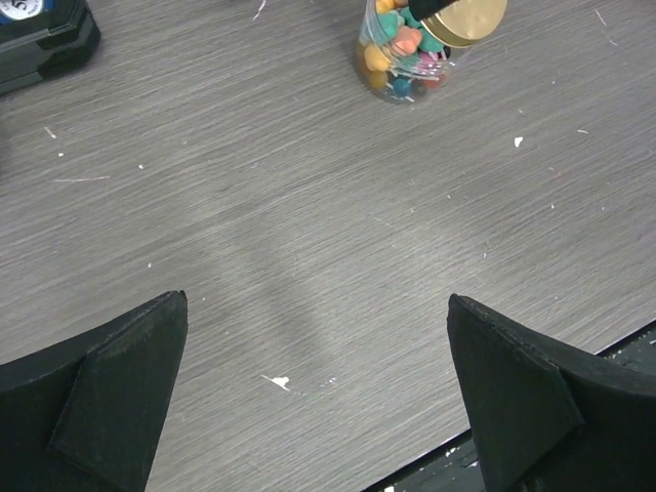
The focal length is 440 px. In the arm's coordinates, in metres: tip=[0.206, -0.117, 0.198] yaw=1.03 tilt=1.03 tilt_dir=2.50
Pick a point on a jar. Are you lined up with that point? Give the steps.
Jar: at (398, 56)
Where the gripper would land if lowered straight down: (279, 310)
Gap right in the image ~ 0.079 m
Gap up in the image ~ 0.181 m
Image right, in the arm's axes = (cos(yaw), sin(yaw)) = (cos(1.03), sin(1.03)) = (0.515, 0.857)
Image up, in the arm's axes = (-sin(yaw), cos(yaw)) = (-0.857, 0.515)
Move = gap right * image right + gap up * image up = 0.079 * (0.515, 0.857) + 0.181 * (-0.857, 0.515) = (-0.114, 0.161) m
Target = tip + move = (0.206, -0.117) + (-0.114, 0.161) = (0.092, 0.044) m
Length of the move = sqrt((-0.114)**2 + 0.161**2) = 0.197 m
Lined up (within 0.02 m)? 0.197 >= 0.02, so no
